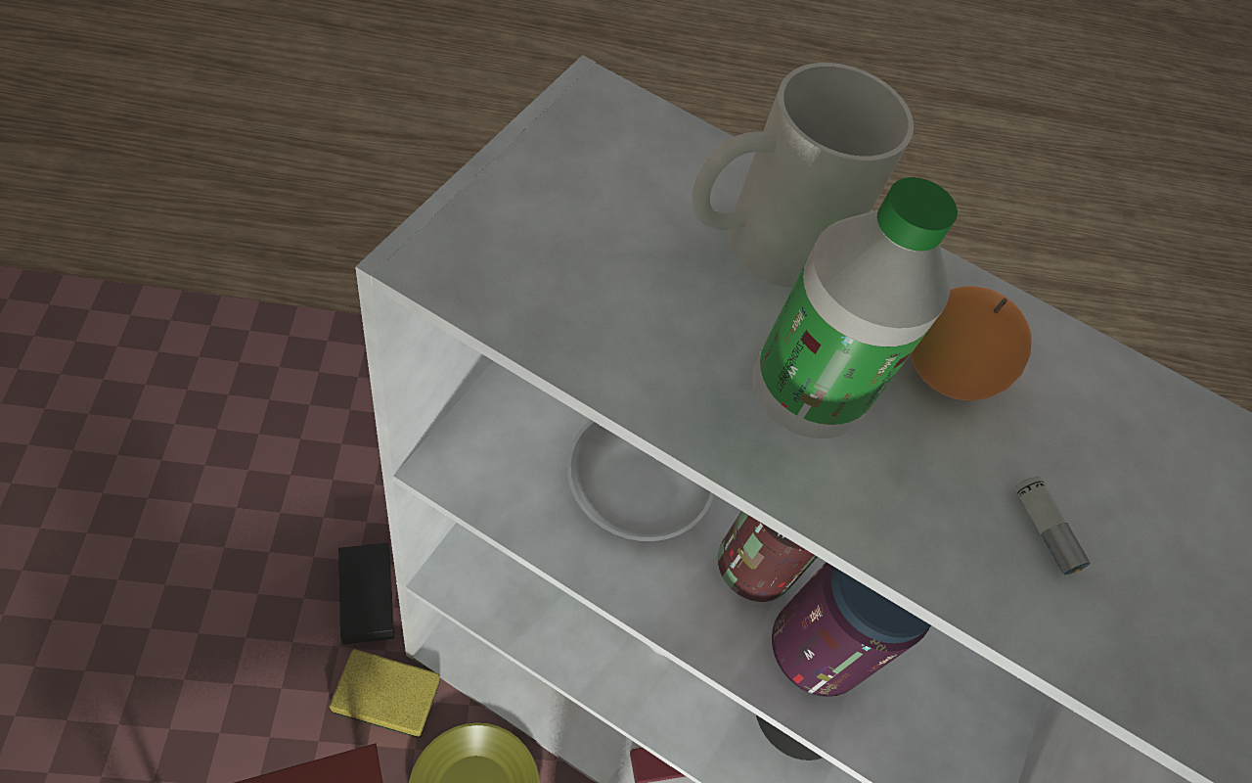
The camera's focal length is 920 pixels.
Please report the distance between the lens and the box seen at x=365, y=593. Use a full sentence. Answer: From the viewpoint of this photo, the box seen at x=365, y=593 is 111.1 cm away.
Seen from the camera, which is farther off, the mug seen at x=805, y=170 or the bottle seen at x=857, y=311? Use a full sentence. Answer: Of the mug seen at x=805, y=170 and the bottle seen at x=857, y=311, the one sitting further away is the mug.
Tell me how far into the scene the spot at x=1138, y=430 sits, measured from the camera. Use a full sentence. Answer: The estimated depth of the spot at x=1138, y=430 from the camera is 52.9 cm.
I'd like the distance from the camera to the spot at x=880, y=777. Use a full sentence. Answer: The spot at x=880, y=777 is at a depth of 64.0 cm.
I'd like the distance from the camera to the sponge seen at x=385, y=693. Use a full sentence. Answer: Looking through the camera, the sponge seen at x=385, y=693 is about 106.1 cm away.
